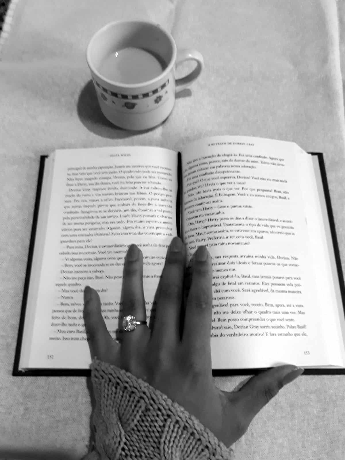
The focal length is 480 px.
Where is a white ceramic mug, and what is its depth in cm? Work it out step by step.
Position in the image: (142, 93)
Edges: (130, 20), (148, 128)
Size in the image = sqrt((148 - 130)^2 + (128 - 20)^2) = 109 px
Physical size ≈ 9.9 cm
Distance from the camera = focal length * physical size / size in the image = 480 * 9.9 / 109 = 43.6 cm
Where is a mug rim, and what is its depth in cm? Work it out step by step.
Position in the image: (141, 83)
Edges: (86, 55), (176, 55)
Size in the image = 176 - 86 = 90 px
Physical size ≈ 7.7 cm
Distance from the camera = focal length * physical size / size in the image = 480 * 7.7 / 90 = 41.1 cm
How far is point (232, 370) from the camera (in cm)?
38.9
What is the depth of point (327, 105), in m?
0.492
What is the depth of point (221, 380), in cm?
39.2
